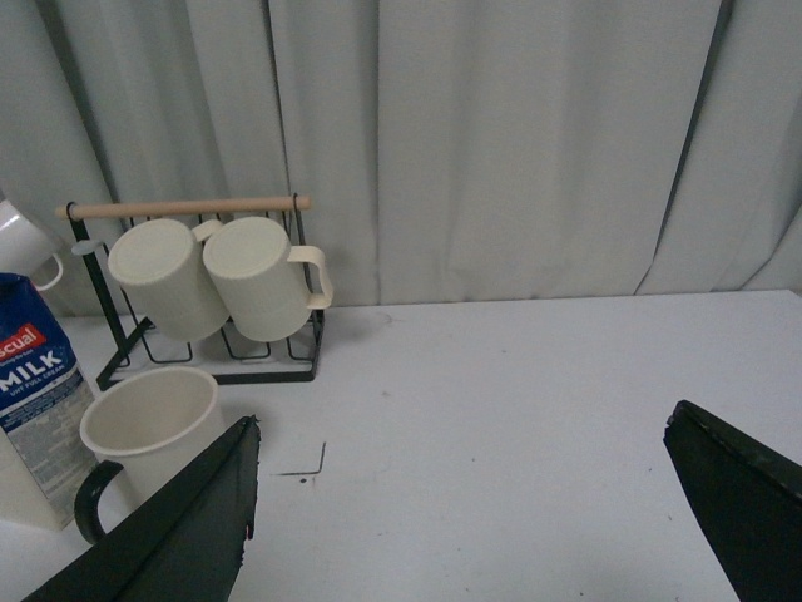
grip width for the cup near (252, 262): 95 mm.
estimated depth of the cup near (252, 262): 421 mm.
